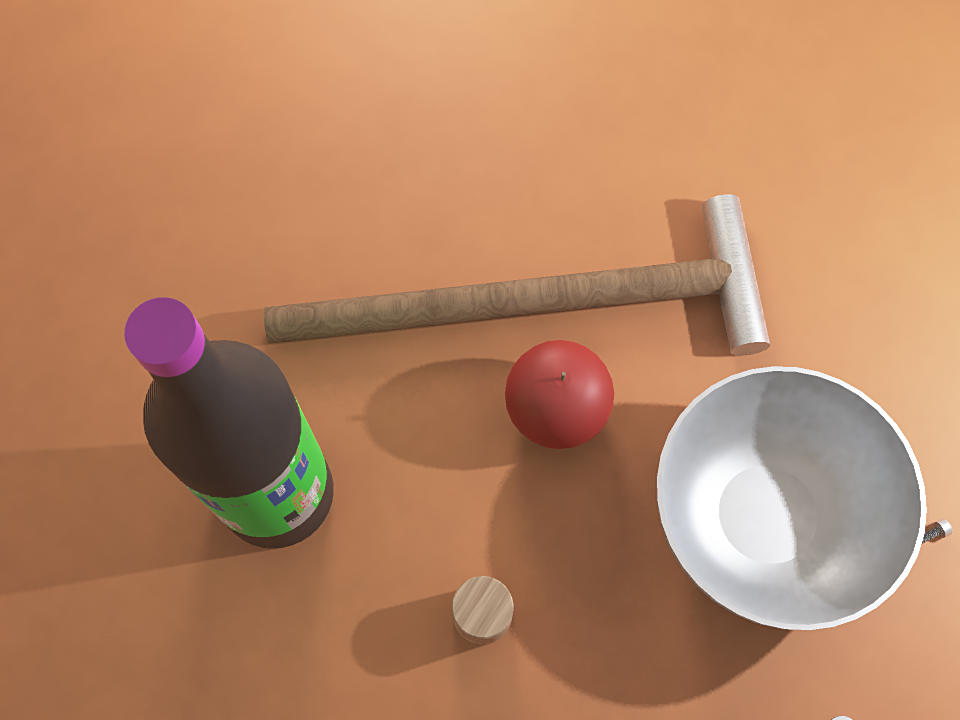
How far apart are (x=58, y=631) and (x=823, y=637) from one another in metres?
0.485

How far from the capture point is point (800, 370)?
2.430 feet

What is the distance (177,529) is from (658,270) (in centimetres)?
36.4

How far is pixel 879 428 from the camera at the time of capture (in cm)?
74.1

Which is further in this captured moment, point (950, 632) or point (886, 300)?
point (886, 300)

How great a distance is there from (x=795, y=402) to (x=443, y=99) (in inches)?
13.35

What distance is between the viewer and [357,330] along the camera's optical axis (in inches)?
31.56

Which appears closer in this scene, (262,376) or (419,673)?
(262,376)

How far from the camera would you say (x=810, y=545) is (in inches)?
30.14

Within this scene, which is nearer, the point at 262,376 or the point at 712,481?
the point at 262,376

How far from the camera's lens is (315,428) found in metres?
0.795

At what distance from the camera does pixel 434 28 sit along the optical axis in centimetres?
89.9

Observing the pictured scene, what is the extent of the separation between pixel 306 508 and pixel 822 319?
0.377 meters

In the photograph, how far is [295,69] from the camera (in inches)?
34.94

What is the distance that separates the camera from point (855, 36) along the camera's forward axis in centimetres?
89.7

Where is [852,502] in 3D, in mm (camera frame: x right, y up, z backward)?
(241, -92, -765)

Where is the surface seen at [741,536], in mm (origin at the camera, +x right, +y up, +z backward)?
(170, -114, -768)
